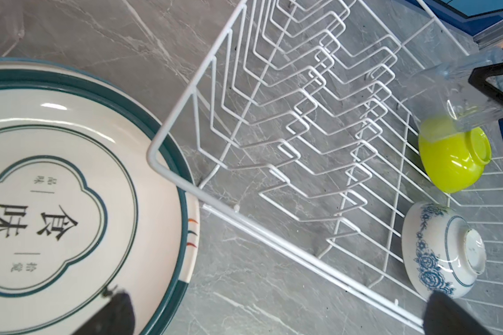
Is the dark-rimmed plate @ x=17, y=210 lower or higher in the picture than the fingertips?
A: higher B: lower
A
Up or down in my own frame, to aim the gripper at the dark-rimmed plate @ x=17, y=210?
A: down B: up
A
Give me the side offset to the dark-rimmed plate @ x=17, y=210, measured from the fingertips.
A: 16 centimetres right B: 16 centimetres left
B
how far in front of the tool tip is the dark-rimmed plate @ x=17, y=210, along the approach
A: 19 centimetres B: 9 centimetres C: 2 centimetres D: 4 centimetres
B
